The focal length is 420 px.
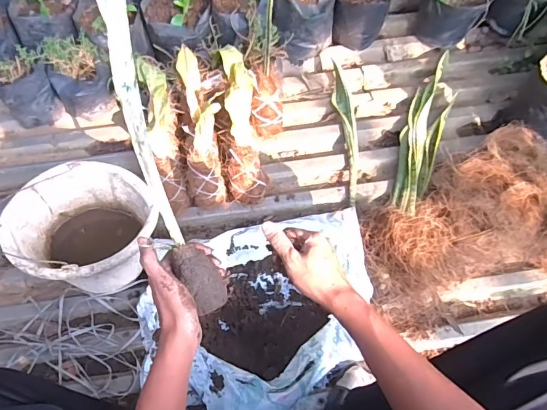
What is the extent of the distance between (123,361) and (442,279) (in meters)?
0.604

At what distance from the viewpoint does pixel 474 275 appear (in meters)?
0.794

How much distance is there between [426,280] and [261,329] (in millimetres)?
315

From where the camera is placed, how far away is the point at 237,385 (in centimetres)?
66.6

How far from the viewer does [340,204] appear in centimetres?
89.5

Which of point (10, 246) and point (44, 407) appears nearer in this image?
point (44, 407)

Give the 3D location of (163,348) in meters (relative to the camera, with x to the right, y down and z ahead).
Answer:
(-0.119, 0.156, 0.427)

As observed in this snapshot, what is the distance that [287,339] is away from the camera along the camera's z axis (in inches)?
28.01

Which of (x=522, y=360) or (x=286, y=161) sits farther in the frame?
(x=286, y=161)

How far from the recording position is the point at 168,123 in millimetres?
891

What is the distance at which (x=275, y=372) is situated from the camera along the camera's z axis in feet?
2.221

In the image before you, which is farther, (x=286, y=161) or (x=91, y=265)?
(x=286, y=161)

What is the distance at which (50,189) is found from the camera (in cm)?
73.6

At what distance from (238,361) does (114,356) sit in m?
0.233

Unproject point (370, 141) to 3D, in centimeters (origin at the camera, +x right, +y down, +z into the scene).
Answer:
(21.8, -14.0, 99.8)

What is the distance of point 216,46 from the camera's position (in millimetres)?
971

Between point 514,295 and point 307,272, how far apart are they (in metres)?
0.564

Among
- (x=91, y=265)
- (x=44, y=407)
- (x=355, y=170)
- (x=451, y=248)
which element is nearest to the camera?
(x=44, y=407)

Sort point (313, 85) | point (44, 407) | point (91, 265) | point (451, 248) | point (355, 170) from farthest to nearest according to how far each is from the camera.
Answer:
point (313, 85) > point (355, 170) > point (451, 248) > point (91, 265) > point (44, 407)

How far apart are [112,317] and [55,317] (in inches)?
4.06

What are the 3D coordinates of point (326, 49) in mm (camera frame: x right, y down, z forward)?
(129, -387, 1129)

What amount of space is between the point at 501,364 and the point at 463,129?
719 millimetres

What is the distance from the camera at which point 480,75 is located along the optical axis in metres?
1.110
